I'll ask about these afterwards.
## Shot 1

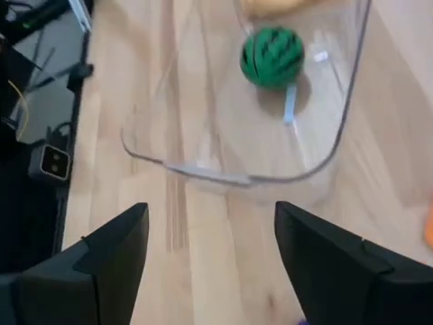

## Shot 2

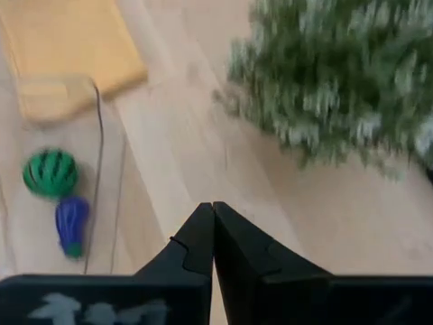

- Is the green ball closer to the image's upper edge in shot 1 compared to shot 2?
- yes
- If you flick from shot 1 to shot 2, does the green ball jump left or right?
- left
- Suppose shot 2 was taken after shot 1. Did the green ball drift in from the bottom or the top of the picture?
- the top
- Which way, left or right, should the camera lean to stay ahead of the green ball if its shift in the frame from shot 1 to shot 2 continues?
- left
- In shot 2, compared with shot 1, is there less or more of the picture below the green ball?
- less
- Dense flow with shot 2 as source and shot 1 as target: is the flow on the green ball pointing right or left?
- right
